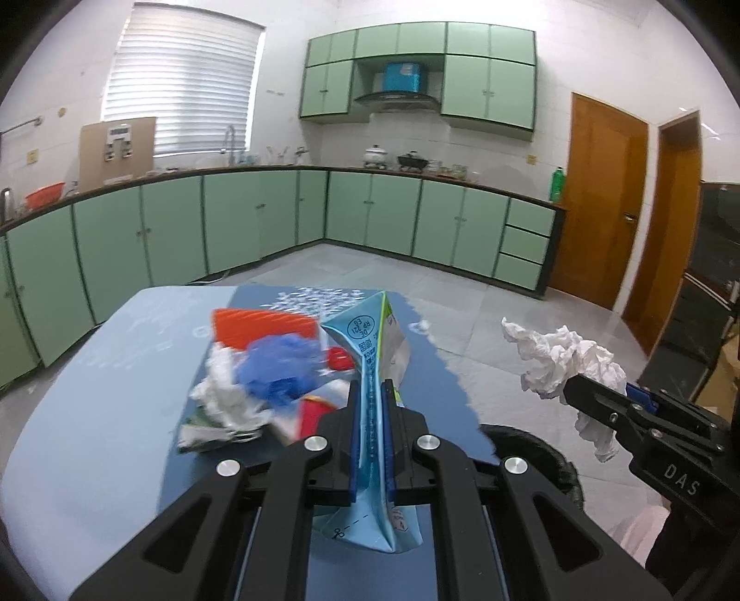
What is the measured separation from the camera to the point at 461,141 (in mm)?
2187

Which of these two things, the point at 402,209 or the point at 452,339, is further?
the point at 402,209

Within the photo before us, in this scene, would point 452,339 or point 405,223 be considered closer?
point 452,339

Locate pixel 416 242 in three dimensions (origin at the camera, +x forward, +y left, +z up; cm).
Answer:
(229.7, -39.3, 60.5)

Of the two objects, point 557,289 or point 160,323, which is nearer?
point 160,323

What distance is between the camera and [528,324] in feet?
5.208

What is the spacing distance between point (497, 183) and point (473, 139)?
1.557ft

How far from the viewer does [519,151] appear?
1974 mm

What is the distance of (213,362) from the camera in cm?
23.5

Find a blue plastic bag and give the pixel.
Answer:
(278,365)

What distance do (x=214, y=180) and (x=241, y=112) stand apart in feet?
3.272

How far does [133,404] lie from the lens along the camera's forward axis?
0.232 metres

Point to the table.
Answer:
[93, 398]

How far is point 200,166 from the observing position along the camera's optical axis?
1610 mm

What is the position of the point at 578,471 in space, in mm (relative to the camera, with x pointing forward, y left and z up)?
(664, -720, -542)

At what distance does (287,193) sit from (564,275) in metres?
2.573

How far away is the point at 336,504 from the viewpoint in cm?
6.7

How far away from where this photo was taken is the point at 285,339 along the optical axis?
0.860ft

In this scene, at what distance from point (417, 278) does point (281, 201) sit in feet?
4.008

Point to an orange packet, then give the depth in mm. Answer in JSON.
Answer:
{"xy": [259, 326], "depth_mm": 303}
